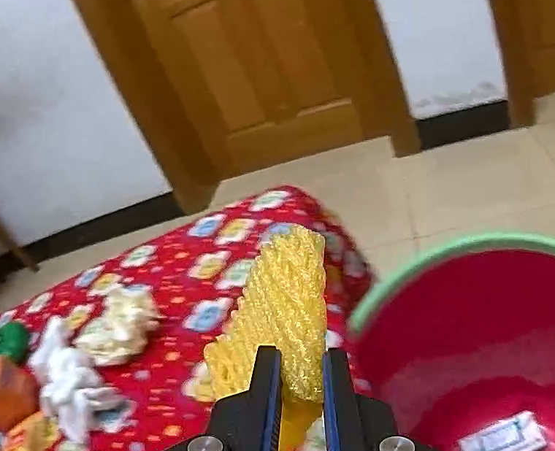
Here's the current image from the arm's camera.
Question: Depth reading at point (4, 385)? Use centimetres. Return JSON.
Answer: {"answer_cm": 32}

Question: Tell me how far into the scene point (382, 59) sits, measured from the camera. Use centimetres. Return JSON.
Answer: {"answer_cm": 139}

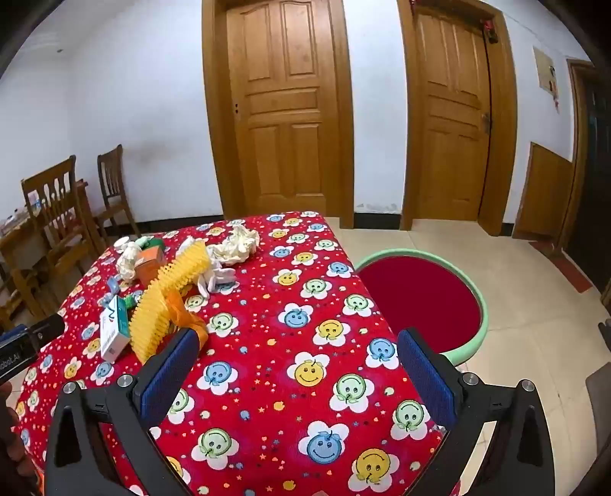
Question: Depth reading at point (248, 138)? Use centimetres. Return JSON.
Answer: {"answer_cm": 159}

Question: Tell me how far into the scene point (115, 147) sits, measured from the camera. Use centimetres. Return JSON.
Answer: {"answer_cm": 145}

